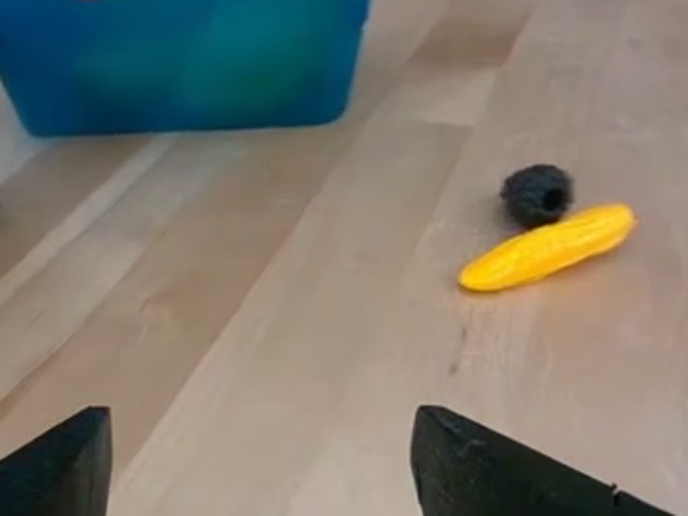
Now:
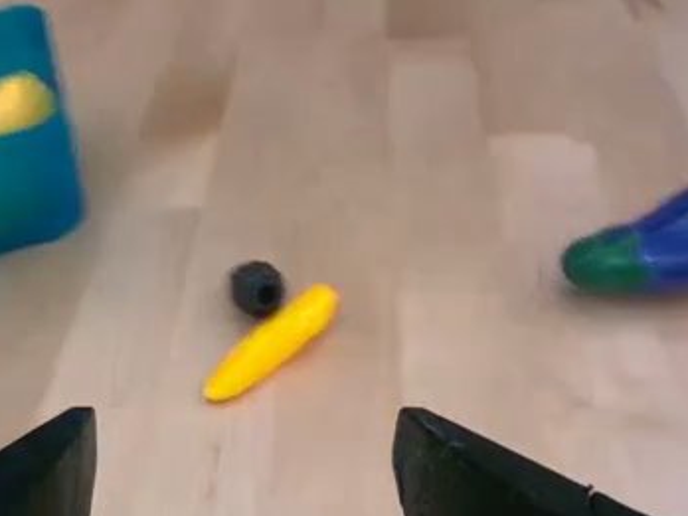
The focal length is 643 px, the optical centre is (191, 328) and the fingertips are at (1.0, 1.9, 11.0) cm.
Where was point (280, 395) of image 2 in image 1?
[550, 299]
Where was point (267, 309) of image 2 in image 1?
[548, 216]
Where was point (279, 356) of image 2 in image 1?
[554, 264]
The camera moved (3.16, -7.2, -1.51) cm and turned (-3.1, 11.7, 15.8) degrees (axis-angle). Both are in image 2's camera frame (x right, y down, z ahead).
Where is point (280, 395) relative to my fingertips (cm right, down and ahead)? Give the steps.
Same point in image 1: (550, 299)
Lens distortion: small
Without the rotation = (550, 299) rotated by (3.1, -11.7, -15.8) degrees = (373, 196)
Disparity in y = 196 - 395 = -199 px
Pixels from centre = 196 - 328 = -132 px
Depth = (focal length · move down - pixels from centre · move ahead) / disparity = (643 · (-7.2) - (-132) · (-1.51)) / (-199) = (-4629.6 - 199.32) / (-199) = -4828.92 / (-199) = 24.3 cm
Right of the camera = (x - centre x) · depth / focal length = (280 - 191) · 24.3 / 643 = 3.4 cm
Down from the camera = (y - centre y) · depth / focal length = (395 - 328) · 24.3 / 643 = 2.5 cm
Offset = (right, down, depth) - fingertips = (3.4, 2.5, 24.3) - (1.0, 1.9, 11.0) = (2.4, 0.6, 13.3) cm
Between the fingers? no
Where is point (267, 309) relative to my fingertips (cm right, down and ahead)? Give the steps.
Same point in image 1: (548, 216)
Lens distortion: small
Without the rotation = (548, 216) rotated by (3.1, -11.7, -15.8) degrees = (353, 120)
Disparity in y = 120 - 309 = -189 px
Pixels from centre = 120 - 328 = -208 px
Depth = (focal length · move down - pixels from centre · move ahead) / disparity = (643 · (-7.2) - (-208) · (-1.51)) / (-189) = (-4629.6 - 314.08) / (-189) = -4943.68 / (-189) = 26.2 cm
Right of the camera = (x - centre x) · depth / focal length = (267 - 191) · 26.2 / 643 = 3.1 cm
Down from the camera = (y - centre y) · depth / focal length = (309 - 328) · 26.2 / 643 = -0.8 cm
Offset = (right, down, depth) - fingertips = (3.1, -0.8, 26.2) - (1.0, 1.9, 11.0) = (2.1, -2.7, 15.2) cm
Between the fingers? no
